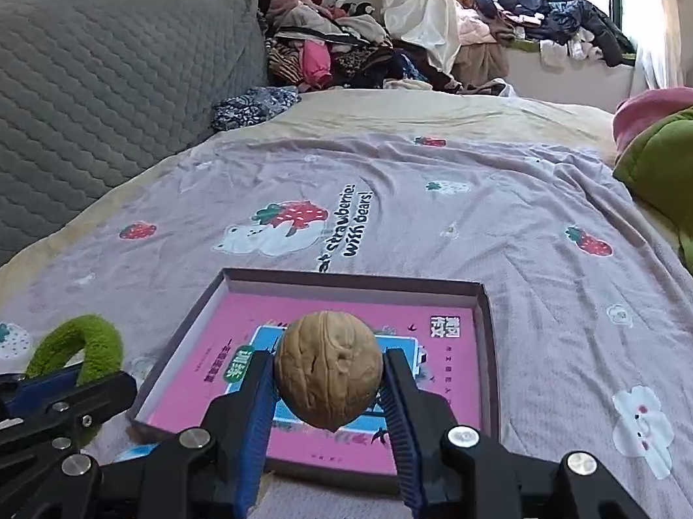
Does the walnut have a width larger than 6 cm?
No
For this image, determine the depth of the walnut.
The walnut sits about 10.7 cm away.
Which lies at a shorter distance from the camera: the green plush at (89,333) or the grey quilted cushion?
It looks like the green plush is nearer.
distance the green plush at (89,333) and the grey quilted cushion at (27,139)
Looks like 75.8 cm.
